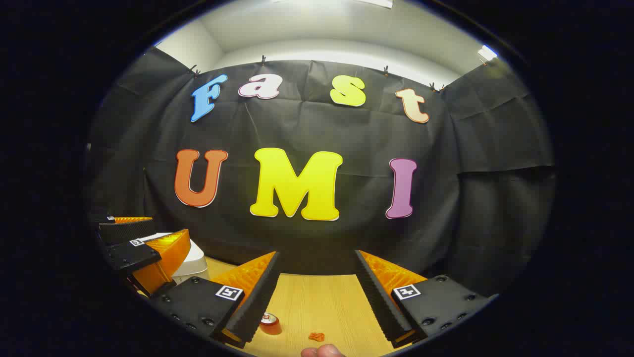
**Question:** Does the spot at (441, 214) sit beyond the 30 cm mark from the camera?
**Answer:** Yes

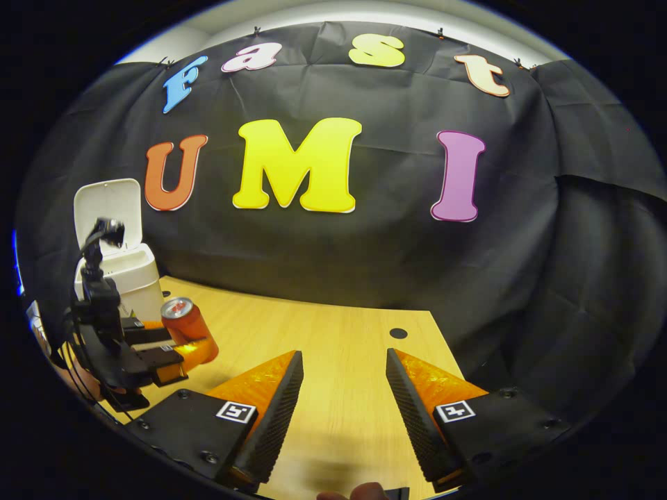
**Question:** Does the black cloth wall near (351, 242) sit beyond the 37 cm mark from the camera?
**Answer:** Yes

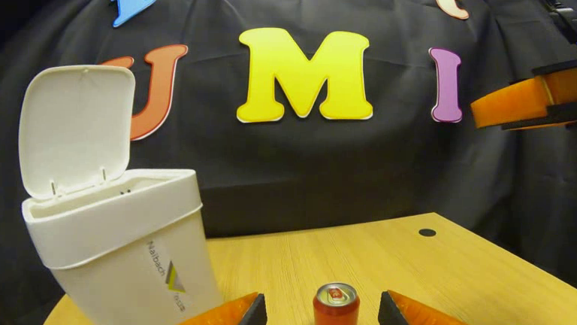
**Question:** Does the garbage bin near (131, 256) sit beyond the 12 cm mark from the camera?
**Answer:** Yes

